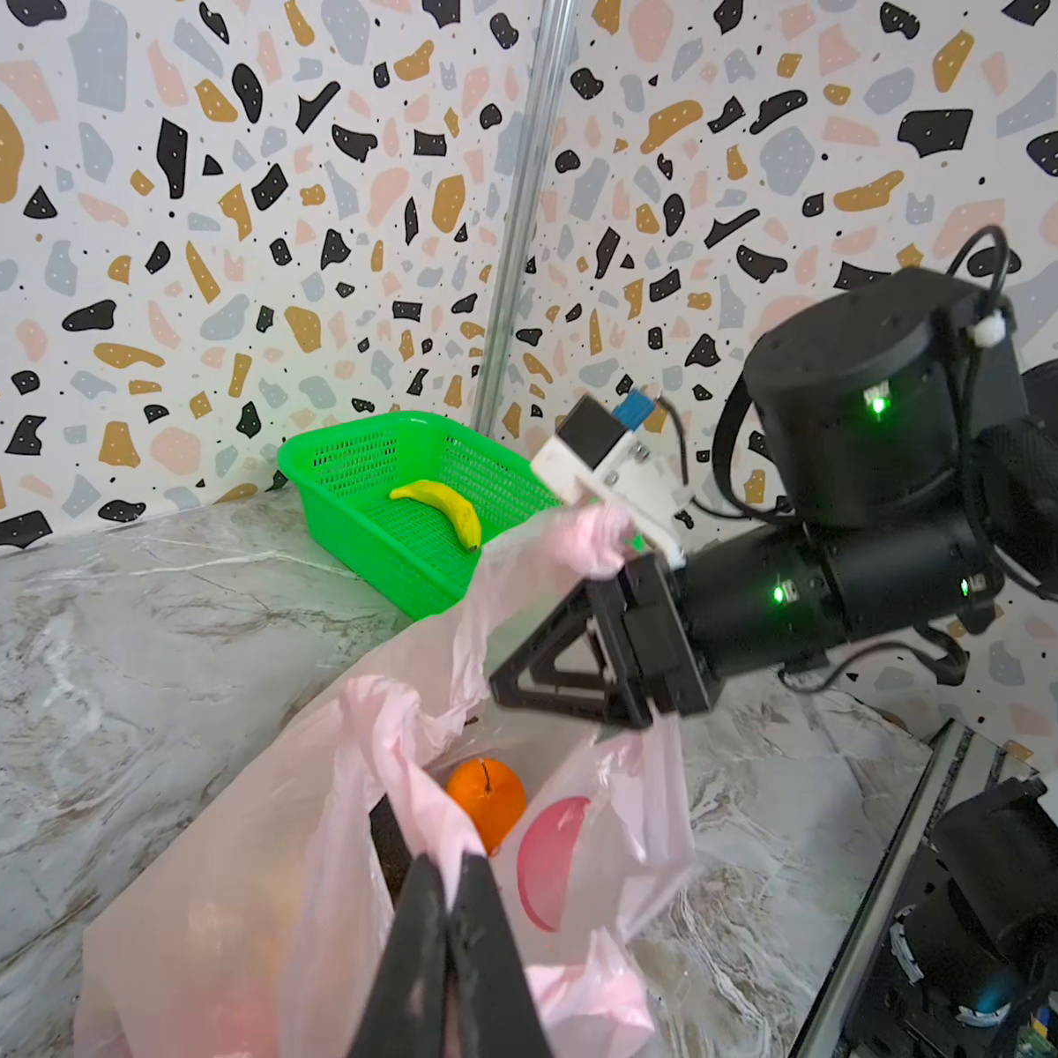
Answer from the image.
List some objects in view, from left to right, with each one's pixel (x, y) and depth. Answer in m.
green plastic basket: [345, 474]; 0.742 m
yellow banana: [463, 517]; 0.734 m

